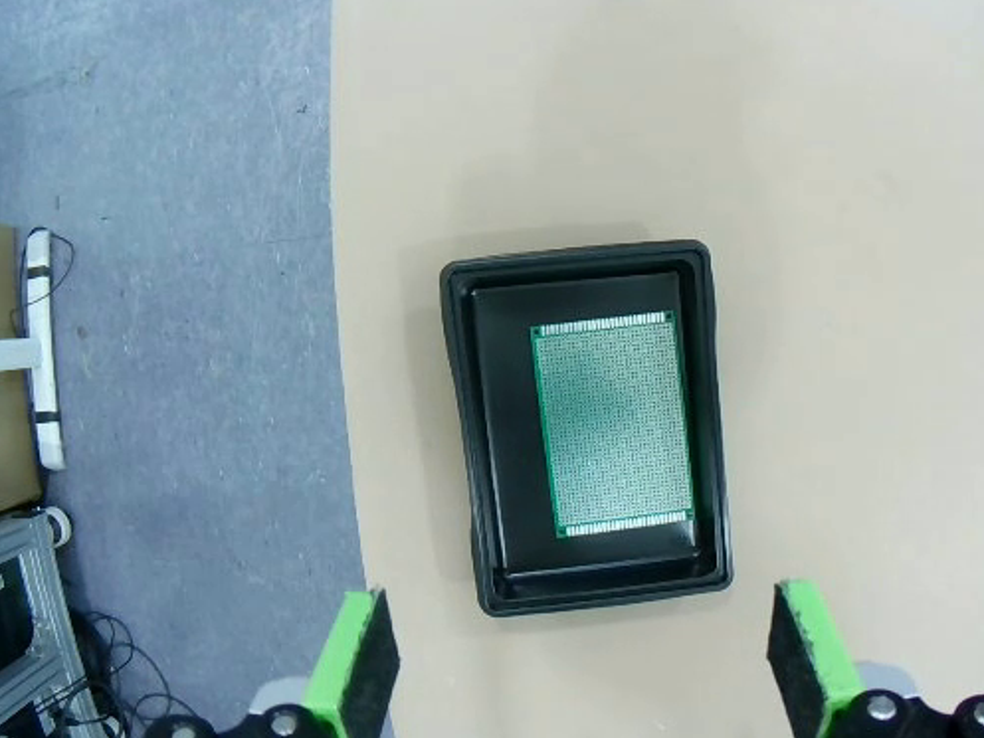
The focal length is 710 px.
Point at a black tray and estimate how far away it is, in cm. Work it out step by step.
Location: (509, 301)
Opposite edges: (572, 250), (610, 603)
Apparent size = √((610 − 572)² + (603 − 250)²) = 355 px
Actual size ≈ 18.9 cm
Distance = focal length × actual size ÷ apparent size = 710 × 18.9 ÷ 355 = 37.8 cm
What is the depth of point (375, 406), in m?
0.386
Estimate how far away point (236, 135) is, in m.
1.194
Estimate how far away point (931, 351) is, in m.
0.410
